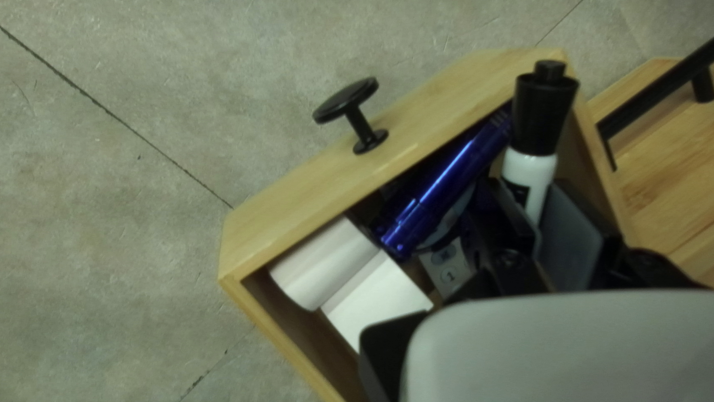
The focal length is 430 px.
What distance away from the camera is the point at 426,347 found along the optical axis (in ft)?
0.25

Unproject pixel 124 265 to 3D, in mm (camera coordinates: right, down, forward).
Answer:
(-161, 44, 297)

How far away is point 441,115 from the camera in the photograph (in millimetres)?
169

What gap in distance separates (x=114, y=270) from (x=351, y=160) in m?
0.21

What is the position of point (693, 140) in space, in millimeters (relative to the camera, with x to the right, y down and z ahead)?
(193, -34, 249)

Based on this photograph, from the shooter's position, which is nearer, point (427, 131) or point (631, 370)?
point (631, 370)

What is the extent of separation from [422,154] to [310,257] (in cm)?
6.1

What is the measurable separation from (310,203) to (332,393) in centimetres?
8.1

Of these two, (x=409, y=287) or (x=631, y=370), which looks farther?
(x=409, y=287)

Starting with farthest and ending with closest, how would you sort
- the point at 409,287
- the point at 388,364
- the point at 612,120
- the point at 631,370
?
the point at 612,120 > the point at 409,287 > the point at 388,364 > the point at 631,370

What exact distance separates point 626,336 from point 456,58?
0.875 feet

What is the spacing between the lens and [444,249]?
0.657 ft

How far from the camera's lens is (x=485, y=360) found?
71 millimetres

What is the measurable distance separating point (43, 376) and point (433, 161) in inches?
12.58

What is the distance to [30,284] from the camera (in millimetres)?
285

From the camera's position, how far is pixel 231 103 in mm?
279

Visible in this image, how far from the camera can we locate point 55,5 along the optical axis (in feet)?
0.78

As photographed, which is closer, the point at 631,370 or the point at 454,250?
the point at 631,370

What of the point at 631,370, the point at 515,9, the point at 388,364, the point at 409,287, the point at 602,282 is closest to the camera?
the point at 631,370

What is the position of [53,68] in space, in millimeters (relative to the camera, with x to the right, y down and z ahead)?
(-176, -77, 248)

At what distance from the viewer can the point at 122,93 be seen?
0.26 metres

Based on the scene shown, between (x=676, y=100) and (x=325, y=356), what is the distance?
270mm

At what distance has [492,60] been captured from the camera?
190 mm
